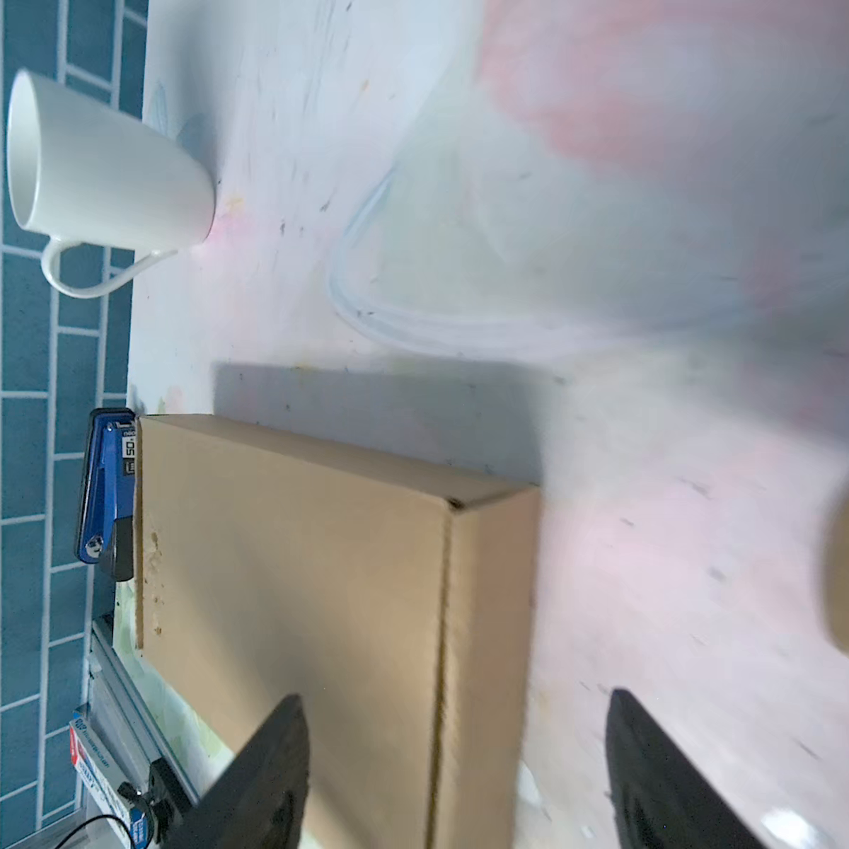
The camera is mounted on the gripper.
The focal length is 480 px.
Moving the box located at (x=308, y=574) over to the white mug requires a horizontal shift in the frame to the left.
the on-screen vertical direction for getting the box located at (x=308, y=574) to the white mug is up
